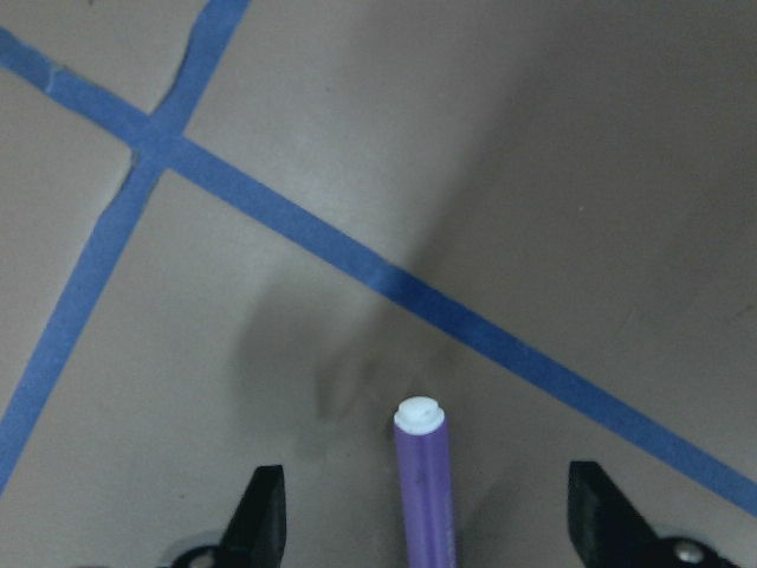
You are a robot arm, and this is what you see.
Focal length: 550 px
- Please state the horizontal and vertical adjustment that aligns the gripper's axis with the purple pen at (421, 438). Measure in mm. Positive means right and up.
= (-1, 13)
